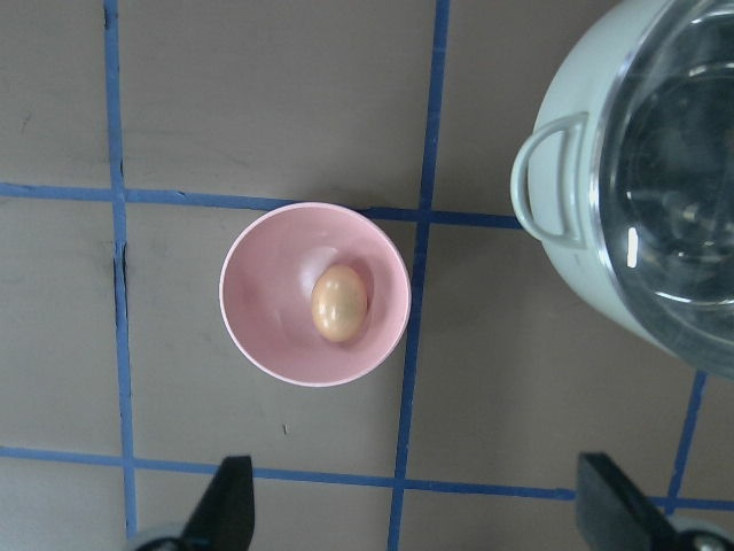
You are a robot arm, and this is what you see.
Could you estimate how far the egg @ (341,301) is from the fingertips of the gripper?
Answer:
0.242 metres
